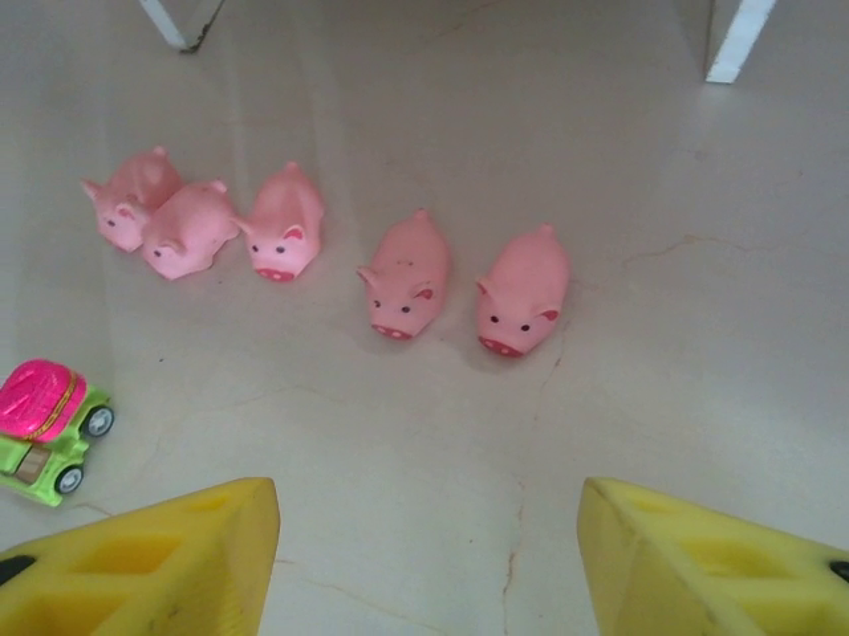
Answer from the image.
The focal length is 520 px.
Is the pink-topped car closer to the image's right edge than to its left edge?
No
If the gripper moved sideways into the pink-topped car, which side of the gripper, left or right, would lead into the contact, as the camera sees it?
Left
